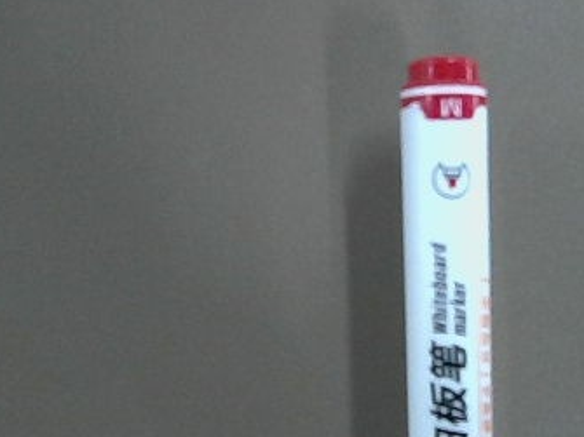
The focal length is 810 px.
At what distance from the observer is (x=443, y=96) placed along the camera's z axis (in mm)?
133

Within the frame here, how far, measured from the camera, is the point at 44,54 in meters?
0.172

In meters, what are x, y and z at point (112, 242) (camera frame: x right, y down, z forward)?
(-0.036, 0.005, 0.172)

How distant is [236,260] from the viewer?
0.559 feet

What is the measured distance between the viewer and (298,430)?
0.557 feet

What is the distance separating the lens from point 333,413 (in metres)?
0.169

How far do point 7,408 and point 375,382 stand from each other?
2.94 inches

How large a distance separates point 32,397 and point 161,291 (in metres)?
0.033

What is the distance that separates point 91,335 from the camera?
17.2 centimetres

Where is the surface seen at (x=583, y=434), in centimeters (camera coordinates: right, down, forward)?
(6.2, 4.6, 16.7)

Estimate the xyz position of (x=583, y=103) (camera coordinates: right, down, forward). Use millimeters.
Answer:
(62, -25, 167)

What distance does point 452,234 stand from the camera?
134 mm

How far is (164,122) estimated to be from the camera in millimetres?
171

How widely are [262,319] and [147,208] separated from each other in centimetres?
3.3

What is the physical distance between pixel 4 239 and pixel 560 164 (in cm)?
11.6

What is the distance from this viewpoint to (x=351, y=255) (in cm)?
16.9

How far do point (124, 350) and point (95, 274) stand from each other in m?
0.017

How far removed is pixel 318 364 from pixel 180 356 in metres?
0.028
